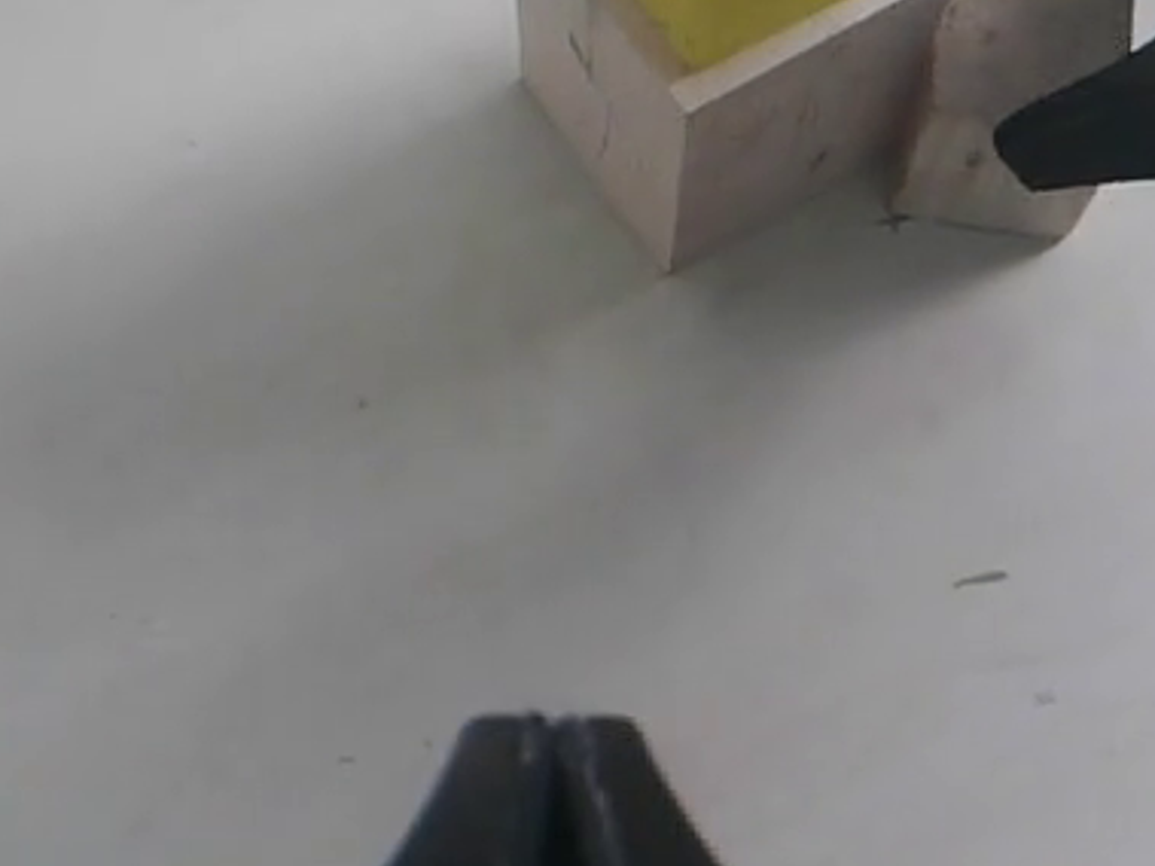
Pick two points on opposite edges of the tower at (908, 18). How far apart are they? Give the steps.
Physical size ≈ 15.7 cm
Edges: (519, 18), (1129, 18)
Size in the image = 1129 - 519 = 610 px
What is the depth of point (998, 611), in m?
0.38
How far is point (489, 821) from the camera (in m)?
0.10
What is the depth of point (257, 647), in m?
0.38
